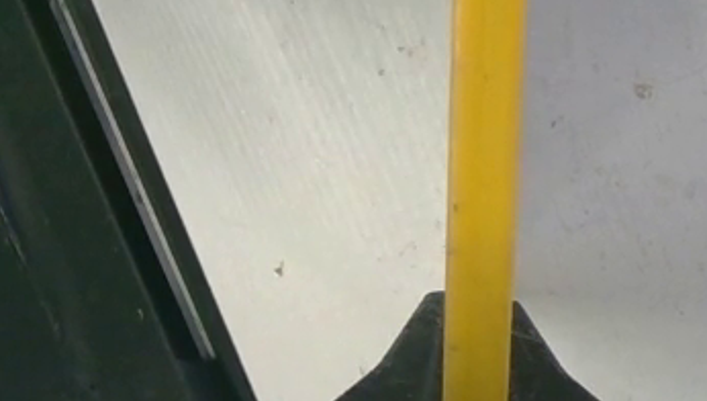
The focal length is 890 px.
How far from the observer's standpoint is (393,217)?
1.018 feet

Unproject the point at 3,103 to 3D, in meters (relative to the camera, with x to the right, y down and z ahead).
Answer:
(-0.147, -0.041, 0.405)

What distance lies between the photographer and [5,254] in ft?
1.406

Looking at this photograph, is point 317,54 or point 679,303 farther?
point 317,54

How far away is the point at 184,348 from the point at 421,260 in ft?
0.436

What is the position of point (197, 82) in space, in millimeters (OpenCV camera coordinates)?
(-57, -44, 345)

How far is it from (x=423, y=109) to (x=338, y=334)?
95 millimetres

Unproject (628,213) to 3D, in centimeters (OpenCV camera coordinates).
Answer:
(8.4, 0.4, 26.2)

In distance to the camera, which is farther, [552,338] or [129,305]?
[129,305]

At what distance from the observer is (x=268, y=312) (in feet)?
1.159

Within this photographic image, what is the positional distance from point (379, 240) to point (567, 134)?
3.23 inches

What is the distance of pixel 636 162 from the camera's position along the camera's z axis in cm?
25.7

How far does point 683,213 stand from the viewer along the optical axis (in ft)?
0.830

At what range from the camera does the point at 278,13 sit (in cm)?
31.7

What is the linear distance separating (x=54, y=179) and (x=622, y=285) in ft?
0.819

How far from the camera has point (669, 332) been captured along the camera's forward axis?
0.264 m

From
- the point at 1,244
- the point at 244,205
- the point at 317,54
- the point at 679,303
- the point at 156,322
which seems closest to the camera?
the point at 679,303

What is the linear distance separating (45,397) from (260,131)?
0.191 metres

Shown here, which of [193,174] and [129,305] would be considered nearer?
[193,174]

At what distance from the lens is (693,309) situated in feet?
0.845

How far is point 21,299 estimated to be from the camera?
0.430 metres

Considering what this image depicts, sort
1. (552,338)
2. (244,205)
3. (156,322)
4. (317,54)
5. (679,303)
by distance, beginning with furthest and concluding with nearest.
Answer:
(156,322) > (244,205) > (317,54) > (552,338) > (679,303)

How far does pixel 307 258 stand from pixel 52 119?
0.133m
